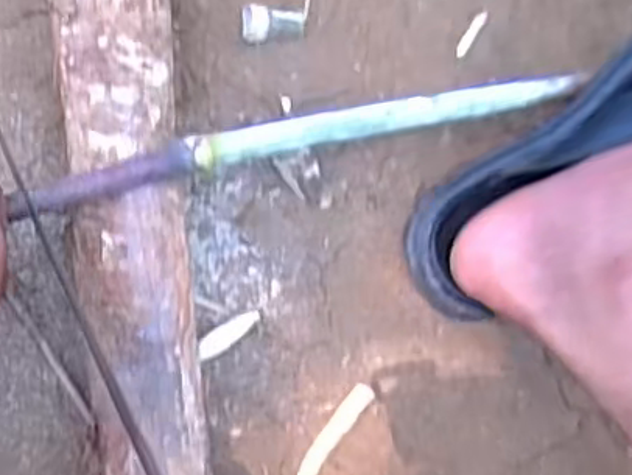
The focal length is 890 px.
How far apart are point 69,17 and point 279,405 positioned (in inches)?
10.25

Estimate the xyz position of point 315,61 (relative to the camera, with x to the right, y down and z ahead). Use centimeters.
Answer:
(-0.3, -10.8, 56.9)

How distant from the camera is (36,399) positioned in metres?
0.501

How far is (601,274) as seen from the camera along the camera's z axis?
502 millimetres

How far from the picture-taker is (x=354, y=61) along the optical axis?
579 millimetres

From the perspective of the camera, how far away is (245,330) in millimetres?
541

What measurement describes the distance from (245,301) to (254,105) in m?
0.121

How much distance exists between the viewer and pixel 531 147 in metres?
0.561

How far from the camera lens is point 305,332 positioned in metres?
0.559

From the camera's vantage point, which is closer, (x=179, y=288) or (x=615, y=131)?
(x=179, y=288)

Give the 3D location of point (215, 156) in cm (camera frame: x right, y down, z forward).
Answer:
(-5.4, -4.3, 47.5)

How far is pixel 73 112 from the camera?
0.473 metres

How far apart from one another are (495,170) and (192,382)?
0.223m

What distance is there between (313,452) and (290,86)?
226mm

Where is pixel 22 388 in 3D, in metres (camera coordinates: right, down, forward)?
(-0.171, 0.089, 0.499)

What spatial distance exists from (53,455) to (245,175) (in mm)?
205

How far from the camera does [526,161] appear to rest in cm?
56.0

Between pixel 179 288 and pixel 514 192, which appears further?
pixel 514 192

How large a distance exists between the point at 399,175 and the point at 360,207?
34mm

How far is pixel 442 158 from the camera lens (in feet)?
1.951
